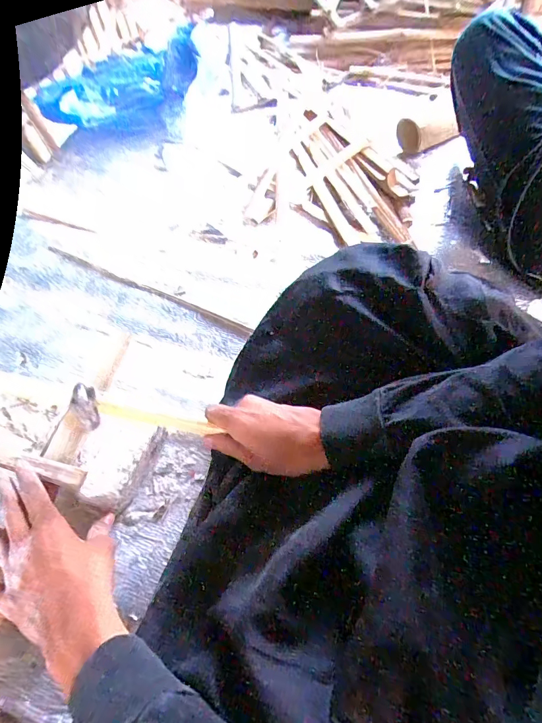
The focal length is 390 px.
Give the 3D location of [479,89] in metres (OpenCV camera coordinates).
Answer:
(0.333, -0.435, 0.616)

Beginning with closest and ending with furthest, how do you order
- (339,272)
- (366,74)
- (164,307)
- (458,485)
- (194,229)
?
(458,485) < (339,272) < (164,307) < (194,229) < (366,74)

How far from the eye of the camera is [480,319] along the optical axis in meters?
0.417

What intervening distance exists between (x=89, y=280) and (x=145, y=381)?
10.37 inches

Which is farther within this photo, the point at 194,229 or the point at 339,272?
the point at 194,229

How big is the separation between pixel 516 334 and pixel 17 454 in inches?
25.48

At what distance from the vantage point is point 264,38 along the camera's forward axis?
1144 millimetres

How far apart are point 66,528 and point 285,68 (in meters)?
1.179

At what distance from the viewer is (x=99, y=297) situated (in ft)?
2.302

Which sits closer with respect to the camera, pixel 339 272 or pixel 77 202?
pixel 339 272

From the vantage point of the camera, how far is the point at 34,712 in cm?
38.8

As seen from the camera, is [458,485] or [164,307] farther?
[164,307]

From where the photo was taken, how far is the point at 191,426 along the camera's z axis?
0.405 m

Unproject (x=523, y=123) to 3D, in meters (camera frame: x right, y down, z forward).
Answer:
(0.417, -0.393, 0.637)

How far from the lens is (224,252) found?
0.755 m

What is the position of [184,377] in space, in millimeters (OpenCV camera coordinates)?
(-134, 25, 598)

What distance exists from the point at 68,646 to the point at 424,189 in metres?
0.864

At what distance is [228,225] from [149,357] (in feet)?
1.083

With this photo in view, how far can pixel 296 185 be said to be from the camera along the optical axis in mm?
819

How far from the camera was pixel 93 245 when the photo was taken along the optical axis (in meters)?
0.768

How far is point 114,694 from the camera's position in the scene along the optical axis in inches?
10.39

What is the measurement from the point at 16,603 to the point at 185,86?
1005mm

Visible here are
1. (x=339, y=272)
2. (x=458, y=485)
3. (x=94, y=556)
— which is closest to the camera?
(x=458, y=485)
